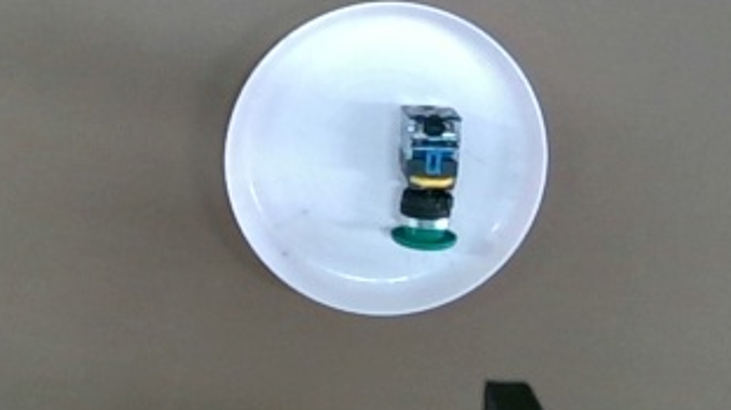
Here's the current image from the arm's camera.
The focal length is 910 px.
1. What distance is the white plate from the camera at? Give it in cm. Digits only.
53.5
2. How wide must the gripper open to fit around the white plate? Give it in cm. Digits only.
18.6
